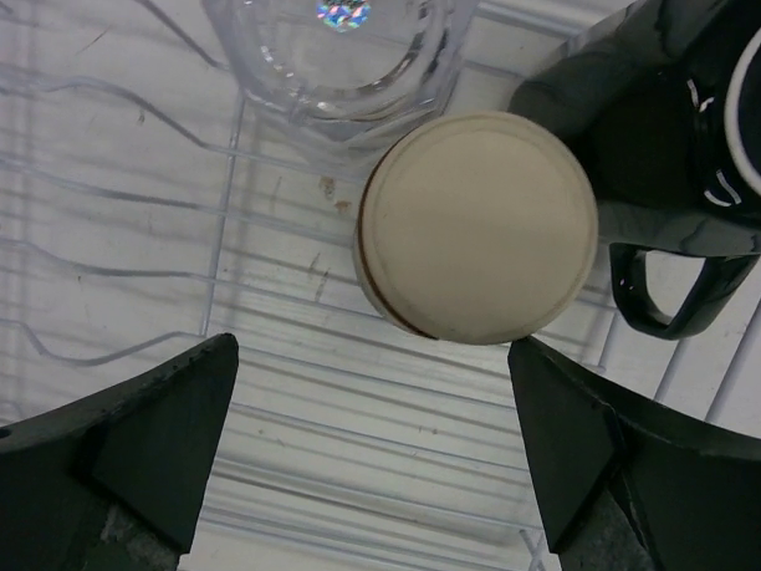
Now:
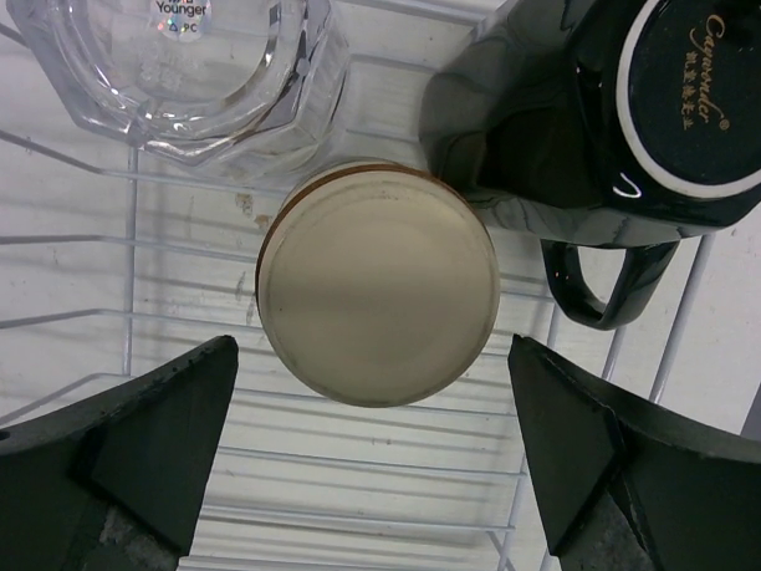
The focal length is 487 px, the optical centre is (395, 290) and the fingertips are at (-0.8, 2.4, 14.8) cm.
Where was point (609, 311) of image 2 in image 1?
[677, 323]
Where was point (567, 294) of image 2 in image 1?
[631, 304]
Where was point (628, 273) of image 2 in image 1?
[703, 283]
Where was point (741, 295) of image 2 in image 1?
out of view
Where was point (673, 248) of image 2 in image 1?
[752, 262]
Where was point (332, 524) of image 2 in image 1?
[373, 505]
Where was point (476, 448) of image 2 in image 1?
[518, 448]
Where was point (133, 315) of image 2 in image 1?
[216, 281]
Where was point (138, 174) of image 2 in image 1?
[238, 152]
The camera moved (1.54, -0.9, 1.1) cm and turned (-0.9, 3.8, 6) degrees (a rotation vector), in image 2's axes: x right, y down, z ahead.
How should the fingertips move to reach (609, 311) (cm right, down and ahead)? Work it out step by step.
Same point in image 1: (677, 323)
Lens distortion: small
Without the rotation = (677, 323) rotated by (0.9, -3.8, -6) degrees = (637, 287)
Shift in x = 637 - 609 = 28 px
Pixels from centre = 637 - 395 = 242 px
Depth = (focal length * move right - pixels from centre * move ahead) / shift = (487 * 1.54 - 242 * 1.1) / 28 = (749.98 - 266.2) / 28 = 483.78 / 28 = 17.3 cm
Right of the camera = (x - centre x) * depth / focal length = (609 - 395) * 17.3 / 487 = 7.6 cm
Down from the camera = (y - centre y) * depth / focal length = (311 - 290) * 17.3 / 487 = 0.7 cm
From the fingertips = (right, down, depth) - fingertips = (7.6, 0.7, 17.3) - (-0.8, 2.4, 14.8) = (8.4, -1.7, 2.5) cm
If I closed now, would that point be between the fingertips? no
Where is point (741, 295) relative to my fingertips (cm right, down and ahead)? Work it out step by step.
Same point in image 1: out of view, so can't triangulate
Depth: about 23.9 cm
Right of the camera: about 17.2 cm
Down from the camera: about 0.3 cm
From the fingertips = (right, down, depth) - fingertips = (17.2, 0.3, 23.9) - (-0.8, 2.4, 14.8) = (18.0, -2.1, 9.1) cm
If I closed now, would that point be between the fingertips? no
